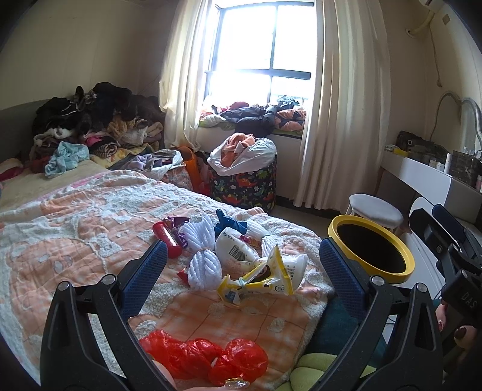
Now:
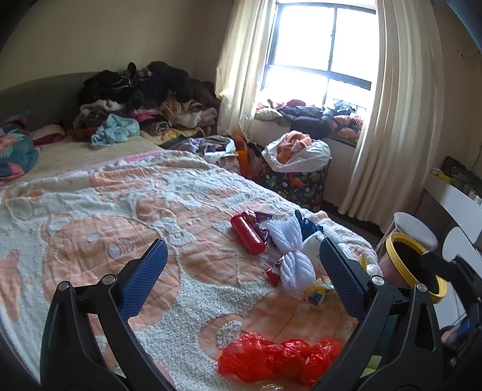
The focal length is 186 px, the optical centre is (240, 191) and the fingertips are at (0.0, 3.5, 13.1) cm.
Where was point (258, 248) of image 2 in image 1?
[174, 251]
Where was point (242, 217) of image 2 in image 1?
[163, 224]
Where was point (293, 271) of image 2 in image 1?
[198, 270]
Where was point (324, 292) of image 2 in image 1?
[237, 289]
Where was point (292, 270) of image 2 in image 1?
[196, 269]
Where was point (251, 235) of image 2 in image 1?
[168, 239]
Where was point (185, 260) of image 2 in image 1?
[111, 268]
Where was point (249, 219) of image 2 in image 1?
[168, 225]
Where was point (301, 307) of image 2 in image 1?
[215, 306]
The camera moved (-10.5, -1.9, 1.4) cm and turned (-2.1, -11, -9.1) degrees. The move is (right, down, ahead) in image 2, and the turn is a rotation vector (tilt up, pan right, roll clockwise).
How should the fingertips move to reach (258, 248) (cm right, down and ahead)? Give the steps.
In image 1: (174, 251)
Lens distortion: too large to triangulate
Depth by eye ≈ 31.7 cm
Right of the camera ≈ 3.1 cm
Down from the camera ≈ 10.2 cm
Offset = (right, down, depth) − fingertips = (3.1, 10.2, 31.7) − (0.0, 3.5, 13.1) = (3.1, 6.7, 18.6) cm
Is that point where the fingertips would close? no
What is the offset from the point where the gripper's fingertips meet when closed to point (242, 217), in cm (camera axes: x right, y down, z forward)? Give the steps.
In image 1: (163, 224)
Lens distortion: too large to triangulate
Depth by eye ≈ 37.7 cm
Right of the camera ≈ 0.5 cm
Down from the camera ≈ 5.4 cm
Offset = (right, down, depth) − fingertips = (0.5, 5.4, 37.7) − (0.0, 3.5, 13.1) = (0.5, 1.9, 24.6) cm
Is that point where the fingertips would close? no
